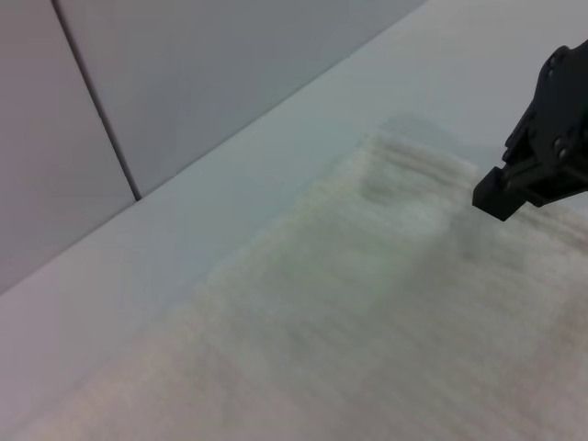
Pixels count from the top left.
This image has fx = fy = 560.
Q: What is the Euclidean distance between point (417, 53) and the grey panelled wall near (185, 83)?
A: 21.4cm.
Q: Does the camera see point (176, 37) from a shorter distance than point (283, 96)?
A: Yes.
Q: If I'm looking through this camera, how far away is point (382, 33)?
A: 51.0cm.
Q: What distance separates point (382, 33) from point (197, 25)?
A: 21.2cm.
Q: is the grey panelled wall near (185, 83) nearer to camera compared to point (417, 53)
A: Yes.
Q: how about point (197, 25), is it farther than 20cm from the camera
A: Yes.
Q: What's the depth to point (485, 20)?
A: 50.5cm.
Q: Compute the depth of point (211, 276) in camera coordinates.
A: 34.0cm.
